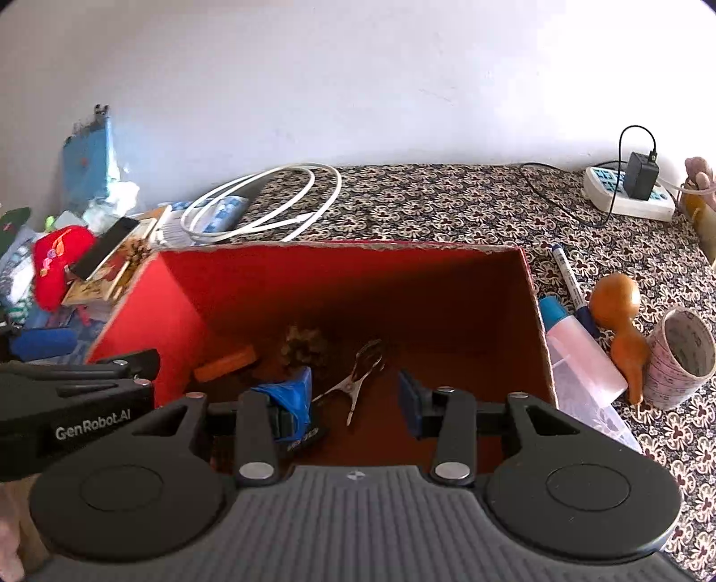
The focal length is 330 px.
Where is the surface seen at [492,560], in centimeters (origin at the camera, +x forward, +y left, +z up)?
(3.3, -1.9, -3.8)

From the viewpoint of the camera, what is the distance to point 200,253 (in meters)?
0.241

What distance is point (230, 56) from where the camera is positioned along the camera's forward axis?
0.441 metres

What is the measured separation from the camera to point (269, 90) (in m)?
0.487

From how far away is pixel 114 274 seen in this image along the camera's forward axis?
1.429 ft

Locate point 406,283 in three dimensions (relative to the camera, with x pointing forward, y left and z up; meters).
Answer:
(0.229, -0.034, 0.006)

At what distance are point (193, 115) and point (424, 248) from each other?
58.0cm

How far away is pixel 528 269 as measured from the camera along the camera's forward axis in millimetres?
176

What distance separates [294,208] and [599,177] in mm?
484

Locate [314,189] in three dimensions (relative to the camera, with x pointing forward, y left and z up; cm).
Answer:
(51.9, 6.8, 16.5)

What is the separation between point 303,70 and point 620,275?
20.91 inches

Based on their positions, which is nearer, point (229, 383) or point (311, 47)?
point (229, 383)

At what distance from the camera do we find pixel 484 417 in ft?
0.269

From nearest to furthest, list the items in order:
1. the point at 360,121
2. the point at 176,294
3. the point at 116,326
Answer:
the point at 116,326 < the point at 176,294 < the point at 360,121

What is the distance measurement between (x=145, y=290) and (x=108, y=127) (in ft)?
1.892

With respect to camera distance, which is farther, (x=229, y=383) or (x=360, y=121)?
(x=360, y=121)

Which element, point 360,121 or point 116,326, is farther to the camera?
point 360,121

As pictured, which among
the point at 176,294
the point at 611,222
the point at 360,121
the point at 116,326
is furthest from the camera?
the point at 360,121

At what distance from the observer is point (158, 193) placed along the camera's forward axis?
0.670 m

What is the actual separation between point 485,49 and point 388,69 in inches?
6.23

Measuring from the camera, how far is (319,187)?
1.715 feet

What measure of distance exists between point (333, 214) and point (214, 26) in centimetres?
41.3

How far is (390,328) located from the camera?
26.8cm
